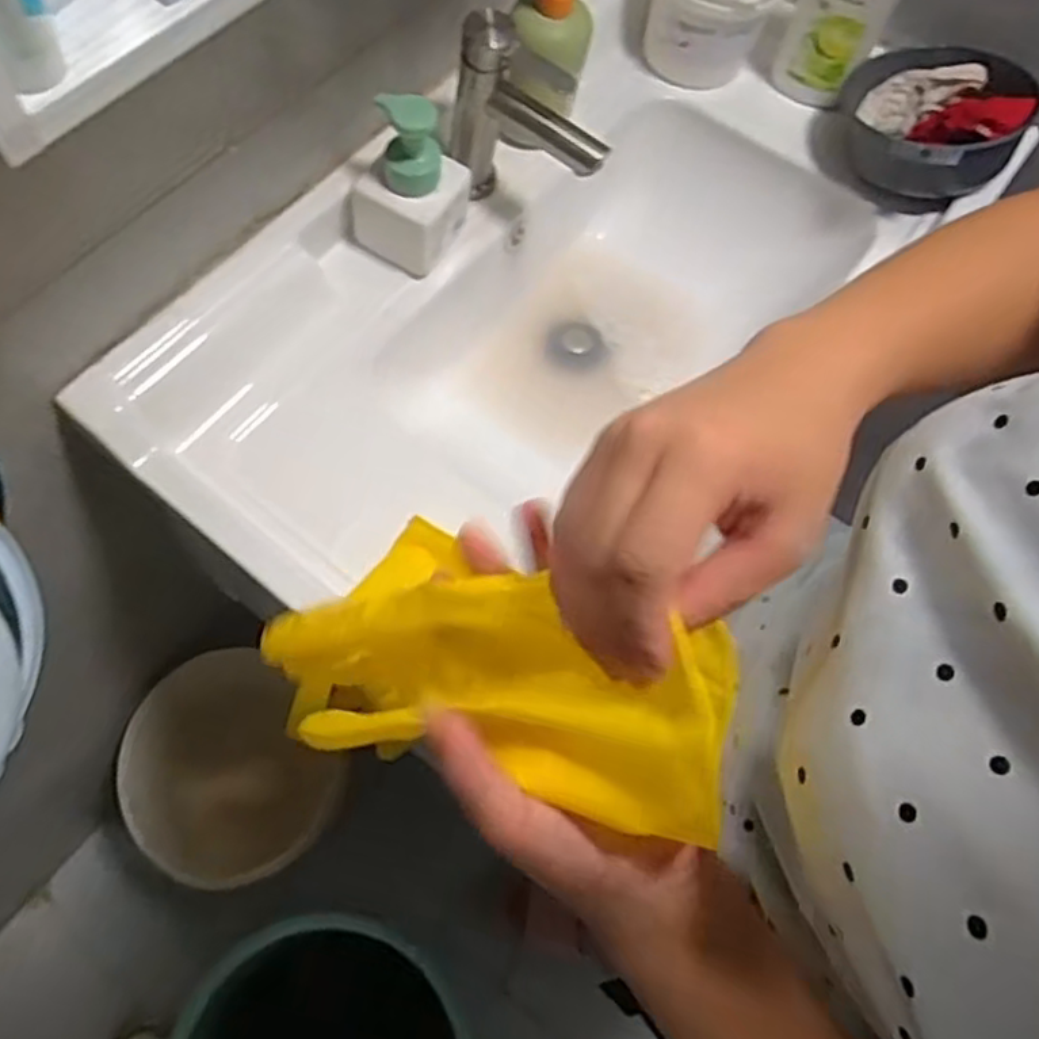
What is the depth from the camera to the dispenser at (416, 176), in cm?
71.3
